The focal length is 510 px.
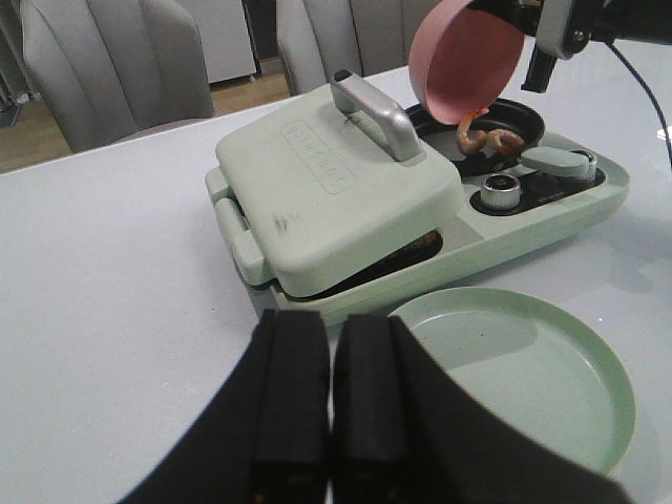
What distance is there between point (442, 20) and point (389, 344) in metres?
0.448

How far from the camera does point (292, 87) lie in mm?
1294

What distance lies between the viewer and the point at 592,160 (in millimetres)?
475

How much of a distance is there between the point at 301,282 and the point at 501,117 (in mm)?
354

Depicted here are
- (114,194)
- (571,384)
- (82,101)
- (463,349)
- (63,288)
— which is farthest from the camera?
(82,101)

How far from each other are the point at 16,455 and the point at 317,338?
1.289 ft

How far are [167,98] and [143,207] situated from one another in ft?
3.610

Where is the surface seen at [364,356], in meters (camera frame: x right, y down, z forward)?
(0.005, 0.024, 0.098)

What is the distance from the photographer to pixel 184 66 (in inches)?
62.42

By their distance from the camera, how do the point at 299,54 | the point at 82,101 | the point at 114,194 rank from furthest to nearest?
the point at 82,101 > the point at 299,54 > the point at 114,194

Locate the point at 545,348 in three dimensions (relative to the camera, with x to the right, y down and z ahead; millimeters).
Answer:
(160, 91, 397)

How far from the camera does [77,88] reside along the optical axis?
1.478 meters

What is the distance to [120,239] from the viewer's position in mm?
605

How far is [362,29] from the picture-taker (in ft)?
4.542

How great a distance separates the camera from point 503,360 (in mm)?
392

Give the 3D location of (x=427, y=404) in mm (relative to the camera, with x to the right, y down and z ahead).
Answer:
(14, 27, 78)

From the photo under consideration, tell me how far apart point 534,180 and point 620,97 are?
37.8 cm

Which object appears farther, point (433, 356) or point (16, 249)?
point (16, 249)

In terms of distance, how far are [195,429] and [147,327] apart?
17.23 inches

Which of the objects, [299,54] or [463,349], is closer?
[463,349]

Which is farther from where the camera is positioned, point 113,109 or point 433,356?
point 113,109

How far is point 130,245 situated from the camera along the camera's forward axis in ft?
1.951

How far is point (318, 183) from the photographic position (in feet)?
1.427
